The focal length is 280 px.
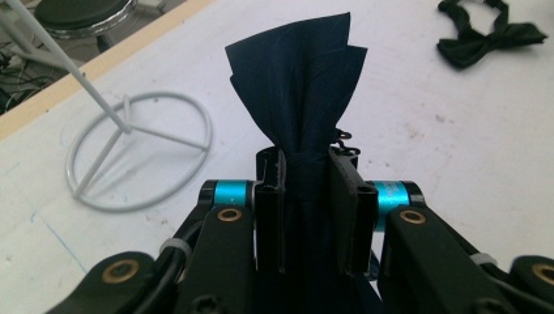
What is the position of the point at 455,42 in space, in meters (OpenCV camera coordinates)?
(0.190, -0.122, 0.301)

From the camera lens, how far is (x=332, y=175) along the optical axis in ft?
0.290

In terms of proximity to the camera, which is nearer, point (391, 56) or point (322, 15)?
point (391, 56)

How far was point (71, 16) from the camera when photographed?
35.05 inches

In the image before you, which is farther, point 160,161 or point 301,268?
point 160,161

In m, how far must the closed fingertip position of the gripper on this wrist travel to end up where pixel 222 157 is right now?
0.155

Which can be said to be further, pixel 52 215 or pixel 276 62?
pixel 52 215

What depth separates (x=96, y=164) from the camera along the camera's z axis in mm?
242

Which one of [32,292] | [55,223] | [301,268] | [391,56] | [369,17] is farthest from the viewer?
[369,17]

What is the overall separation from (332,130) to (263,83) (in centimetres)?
2.6

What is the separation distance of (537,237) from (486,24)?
0.847 feet

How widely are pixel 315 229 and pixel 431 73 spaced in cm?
27.7

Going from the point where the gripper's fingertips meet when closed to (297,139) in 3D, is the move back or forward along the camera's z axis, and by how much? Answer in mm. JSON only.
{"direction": "back", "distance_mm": 26}

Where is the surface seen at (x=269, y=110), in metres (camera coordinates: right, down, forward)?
(-0.002, -0.015, 0.089)

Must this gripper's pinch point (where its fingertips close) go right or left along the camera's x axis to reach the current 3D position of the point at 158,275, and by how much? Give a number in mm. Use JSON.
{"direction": "left", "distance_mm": 34}

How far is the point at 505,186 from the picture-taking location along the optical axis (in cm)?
21.8

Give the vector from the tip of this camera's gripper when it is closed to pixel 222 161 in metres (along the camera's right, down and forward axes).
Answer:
(-0.058, -0.003, 0.141)

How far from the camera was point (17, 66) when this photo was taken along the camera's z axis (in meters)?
1.441

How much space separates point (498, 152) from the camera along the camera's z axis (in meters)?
0.235

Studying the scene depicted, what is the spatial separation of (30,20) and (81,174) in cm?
14.3

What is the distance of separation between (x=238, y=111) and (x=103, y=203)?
145mm

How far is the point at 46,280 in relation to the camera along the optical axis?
20.9cm

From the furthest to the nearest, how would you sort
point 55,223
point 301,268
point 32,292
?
point 55,223, point 32,292, point 301,268

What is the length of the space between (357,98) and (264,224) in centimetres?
23.4

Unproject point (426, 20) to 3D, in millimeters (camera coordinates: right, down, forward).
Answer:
(183, -167, 344)

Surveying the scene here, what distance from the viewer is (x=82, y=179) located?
24.2 cm

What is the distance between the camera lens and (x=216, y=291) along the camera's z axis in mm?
48
